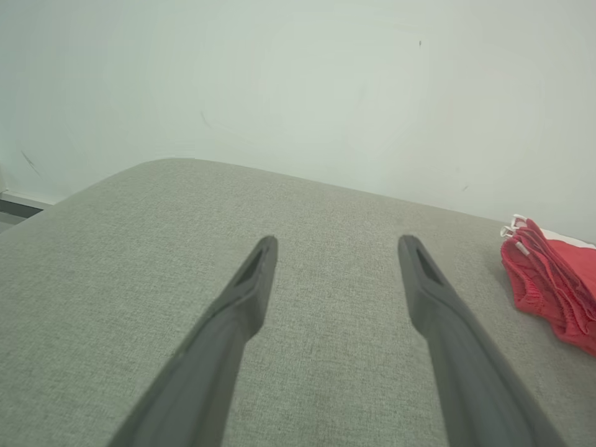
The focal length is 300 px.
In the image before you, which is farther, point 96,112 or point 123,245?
point 96,112

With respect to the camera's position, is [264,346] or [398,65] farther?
[398,65]

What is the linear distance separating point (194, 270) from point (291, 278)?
0.086 metres

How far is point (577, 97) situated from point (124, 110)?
0.937 metres

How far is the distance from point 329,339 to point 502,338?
153mm

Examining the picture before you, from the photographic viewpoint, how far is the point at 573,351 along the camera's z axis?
0.749ft

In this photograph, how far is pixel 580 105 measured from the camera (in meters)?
0.519

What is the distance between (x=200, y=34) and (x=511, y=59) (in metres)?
0.593

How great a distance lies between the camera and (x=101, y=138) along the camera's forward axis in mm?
747

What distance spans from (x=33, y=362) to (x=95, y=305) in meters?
0.051

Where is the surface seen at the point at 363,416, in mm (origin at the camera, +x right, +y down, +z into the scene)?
(42, 125, 184)

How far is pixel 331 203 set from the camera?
42.3 cm

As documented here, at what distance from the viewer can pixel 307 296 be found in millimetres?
259

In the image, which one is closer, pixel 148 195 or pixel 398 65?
pixel 148 195

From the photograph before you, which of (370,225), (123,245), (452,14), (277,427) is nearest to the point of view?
(277,427)

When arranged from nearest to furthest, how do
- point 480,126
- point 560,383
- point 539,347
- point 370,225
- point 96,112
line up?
point 560,383, point 539,347, point 370,225, point 480,126, point 96,112

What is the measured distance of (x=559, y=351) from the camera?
0.228 meters

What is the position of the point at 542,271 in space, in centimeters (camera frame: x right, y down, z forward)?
(23.1, 4.5, 25.4)

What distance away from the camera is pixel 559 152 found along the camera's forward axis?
562 mm

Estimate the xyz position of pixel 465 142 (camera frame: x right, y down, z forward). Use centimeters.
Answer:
(34.9, -17.0, 59.3)

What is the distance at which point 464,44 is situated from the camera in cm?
52.4

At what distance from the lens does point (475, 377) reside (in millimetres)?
56

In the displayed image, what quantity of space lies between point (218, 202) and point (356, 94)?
37.8cm
